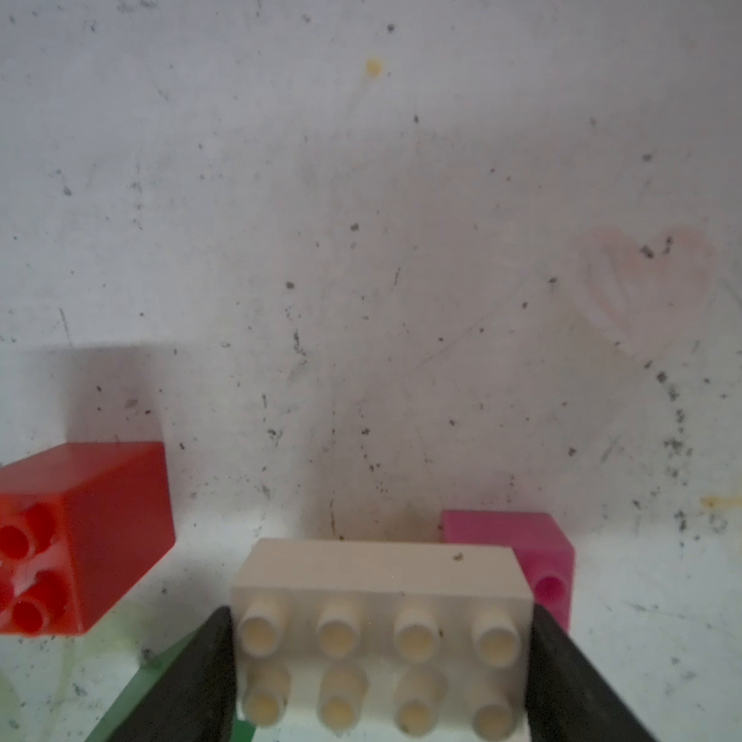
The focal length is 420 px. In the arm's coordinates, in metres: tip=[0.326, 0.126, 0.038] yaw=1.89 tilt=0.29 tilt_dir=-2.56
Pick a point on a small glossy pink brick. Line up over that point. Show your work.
Small glossy pink brick: at (530, 532)
Where the gripper would land: (383, 624)
Gap right in the image: about 0.038 m
Gap up in the image: about 0.011 m
Image right, in the arm's axes = (cos(yaw), sin(yaw)) = (cos(1.89), sin(1.89)) = (-0.314, 0.949)
Image up, in the arm's axes = (-sin(yaw), cos(yaw)) = (-0.949, -0.314)
Move = gap right * image right + gap up * image up = 0.038 * (-0.314, 0.949) + 0.011 * (-0.949, -0.314) = (-0.022, 0.033) m
Target = tip + move = (0.326, 0.126) + (-0.022, 0.033) = (0.304, 0.159) m
Length of the move = sqrt((-0.022)^2 + 0.033^2) = 0.040 m
Lined up already (within 0.02 m)? 0.040 >= 0.02, so no
